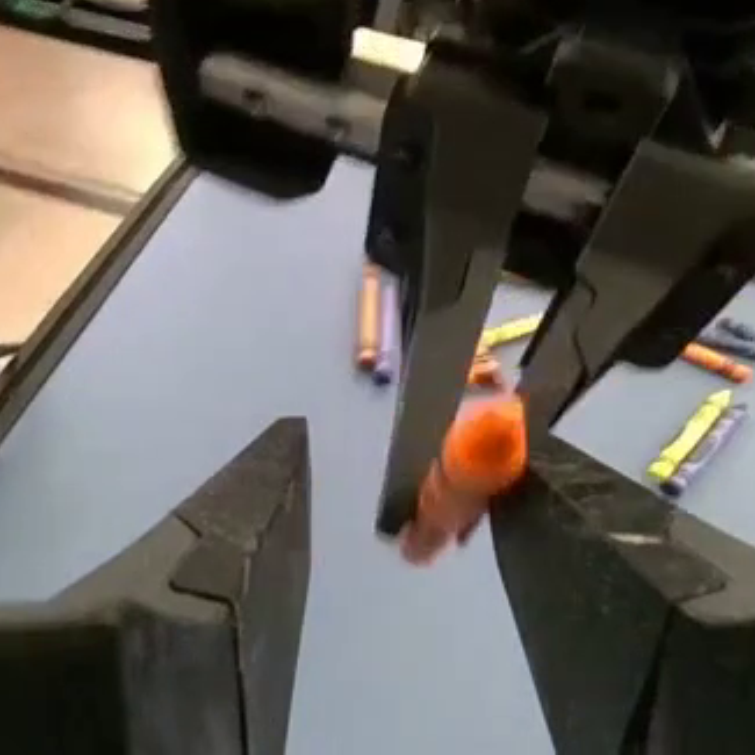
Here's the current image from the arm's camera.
Input: If this image were projected onto a thin screen and watched from behind the screen, would the orange crayon at (482, 456) appear to the right or left of the yellow crayon at (721, 398)?
1) left 2) right
Output: 2)
Input: Reading the image from its left edge, does the yellow crayon at (721, 398) come later than the orange crayon at (482, 456)?
1) no 2) yes
Output: 2)
Input: Would the yellow crayon at (721, 398) need a longer hook than the orange crayon at (482, 456) to pull it in to the camera?
1) no 2) yes
Output: 2)
